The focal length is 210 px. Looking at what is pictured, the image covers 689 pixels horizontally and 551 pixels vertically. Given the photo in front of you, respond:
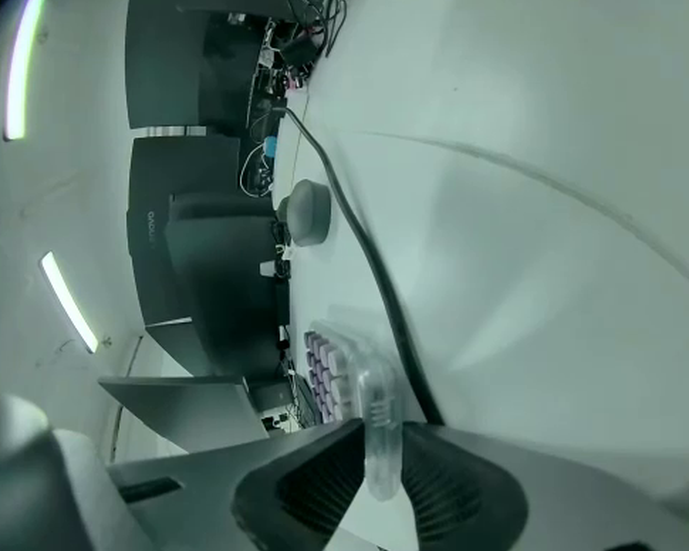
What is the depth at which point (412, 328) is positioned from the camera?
0.326ft

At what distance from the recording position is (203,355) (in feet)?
1.977

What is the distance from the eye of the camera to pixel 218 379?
1.147 ft

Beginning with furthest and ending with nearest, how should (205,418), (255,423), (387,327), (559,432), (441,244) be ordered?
(255,423), (205,418), (387,327), (441,244), (559,432)

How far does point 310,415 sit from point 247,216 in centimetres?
40.4

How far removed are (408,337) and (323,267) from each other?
153 millimetres

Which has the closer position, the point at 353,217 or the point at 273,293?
the point at 353,217

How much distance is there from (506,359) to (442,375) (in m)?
0.033

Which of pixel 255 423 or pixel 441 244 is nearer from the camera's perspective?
pixel 441 244

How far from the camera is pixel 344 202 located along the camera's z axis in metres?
0.157

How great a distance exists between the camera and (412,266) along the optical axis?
100 mm

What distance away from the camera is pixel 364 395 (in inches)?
3.78

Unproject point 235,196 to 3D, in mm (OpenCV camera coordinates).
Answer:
(-239, -174, 458)

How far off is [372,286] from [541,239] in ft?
0.328

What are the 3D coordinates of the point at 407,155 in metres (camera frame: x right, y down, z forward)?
(0.030, -0.063, 0.104)

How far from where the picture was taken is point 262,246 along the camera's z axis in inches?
19.34

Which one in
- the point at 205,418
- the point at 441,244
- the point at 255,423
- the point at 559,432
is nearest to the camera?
the point at 559,432

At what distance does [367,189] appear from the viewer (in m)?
0.142

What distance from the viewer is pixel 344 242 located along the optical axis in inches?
7.11

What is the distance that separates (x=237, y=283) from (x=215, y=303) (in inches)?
3.34

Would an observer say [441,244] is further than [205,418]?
No

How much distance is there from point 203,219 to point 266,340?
0.398 m

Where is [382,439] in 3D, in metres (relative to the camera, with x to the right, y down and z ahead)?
(0.017, 0.083, 0.088)
